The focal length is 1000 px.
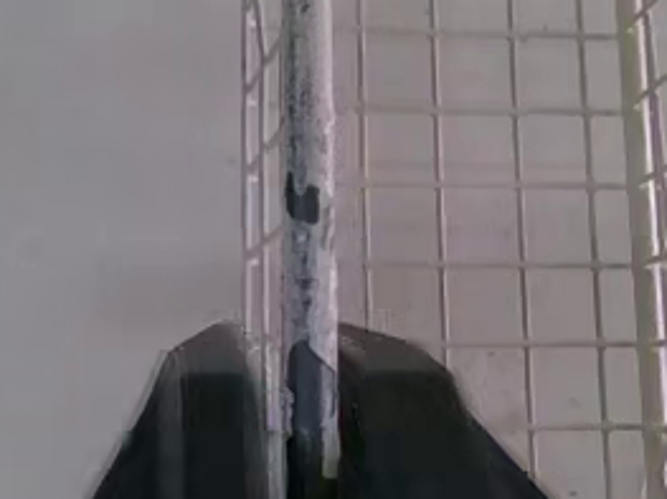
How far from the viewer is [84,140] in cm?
17.5

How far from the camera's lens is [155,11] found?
0.594 feet

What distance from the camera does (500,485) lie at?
0.239ft

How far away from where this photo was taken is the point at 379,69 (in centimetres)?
18.8

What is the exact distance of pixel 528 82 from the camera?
191 mm

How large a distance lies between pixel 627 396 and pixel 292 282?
0.122m

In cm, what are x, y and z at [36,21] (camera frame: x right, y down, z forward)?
(-5.4, -4.1, 17.7)

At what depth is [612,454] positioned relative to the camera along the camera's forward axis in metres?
0.178

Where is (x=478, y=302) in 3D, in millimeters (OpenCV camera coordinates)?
(25, 10, 182)

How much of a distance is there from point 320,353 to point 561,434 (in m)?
0.115

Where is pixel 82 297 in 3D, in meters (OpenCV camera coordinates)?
(-0.044, 0.008, 0.169)

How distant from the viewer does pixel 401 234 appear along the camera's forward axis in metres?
0.183

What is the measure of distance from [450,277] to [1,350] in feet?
0.265

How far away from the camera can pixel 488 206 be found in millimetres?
186

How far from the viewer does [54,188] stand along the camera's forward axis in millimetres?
172
